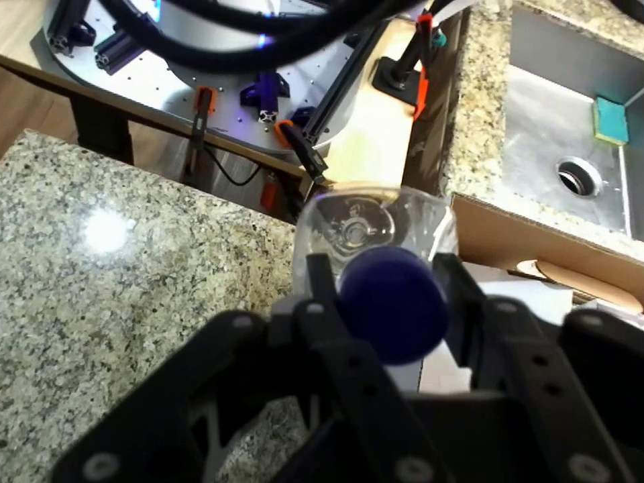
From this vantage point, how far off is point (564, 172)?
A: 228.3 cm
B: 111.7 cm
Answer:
B
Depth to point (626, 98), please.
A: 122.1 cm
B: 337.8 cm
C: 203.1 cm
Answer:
A
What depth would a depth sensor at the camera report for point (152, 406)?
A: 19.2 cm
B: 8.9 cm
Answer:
B
